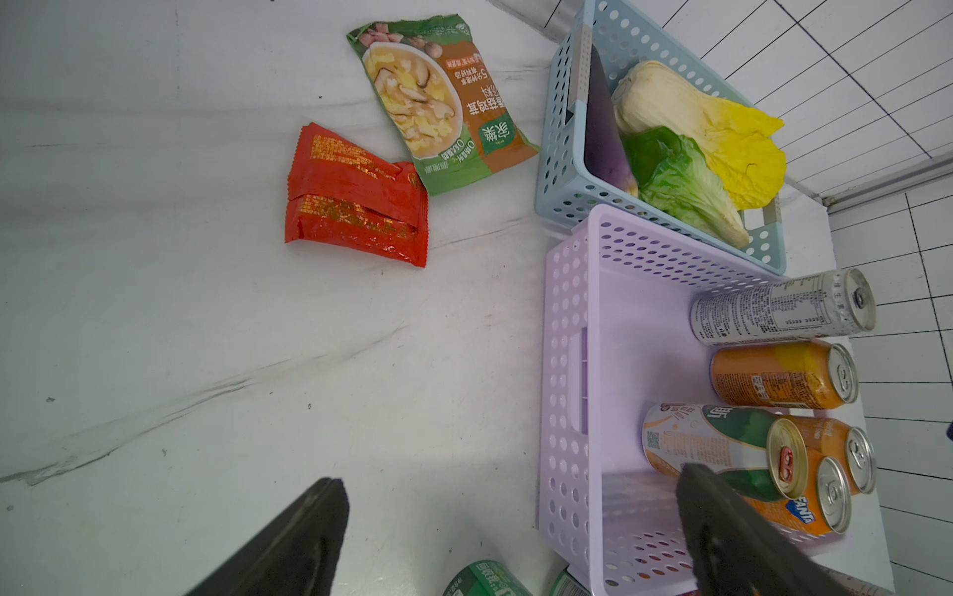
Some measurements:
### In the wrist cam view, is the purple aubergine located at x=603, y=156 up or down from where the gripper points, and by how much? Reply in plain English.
Seen from the wrist camera, the purple aubergine located at x=603, y=156 sits off the gripper axis vertically, at 0.06 metres up.

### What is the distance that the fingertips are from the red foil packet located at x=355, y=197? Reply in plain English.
The red foil packet located at x=355, y=197 sits 0.20 metres from the gripper's fingertips.

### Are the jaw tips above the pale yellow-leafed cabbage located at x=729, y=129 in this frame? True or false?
False.

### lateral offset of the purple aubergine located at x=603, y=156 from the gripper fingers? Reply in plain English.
In the left-right direction, the purple aubergine located at x=603, y=156 is displaced from the claw by 0.11 metres right.

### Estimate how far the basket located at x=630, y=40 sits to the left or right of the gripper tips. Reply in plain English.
Lining my fingers up with the basket located at x=630, y=40 takes a sideways move of 0.15 metres right.

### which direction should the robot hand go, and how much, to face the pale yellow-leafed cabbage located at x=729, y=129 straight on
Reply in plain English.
Pointing the fingers straight at the pale yellow-leafed cabbage located at x=729, y=129 calls for a shift of 0.26 metres right and 0.08 metres up.

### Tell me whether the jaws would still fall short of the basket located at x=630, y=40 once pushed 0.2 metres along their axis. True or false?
true

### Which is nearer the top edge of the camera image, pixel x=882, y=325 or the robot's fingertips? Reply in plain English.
Pixel x=882, y=325 is nearer the top of the camera image than the robot's fingertips.

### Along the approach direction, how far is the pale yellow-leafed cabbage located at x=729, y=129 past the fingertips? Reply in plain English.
The gripper's remaining advance to be level with the pale yellow-leafed cabbage located at x=729, y=129 is 0.33 metres.

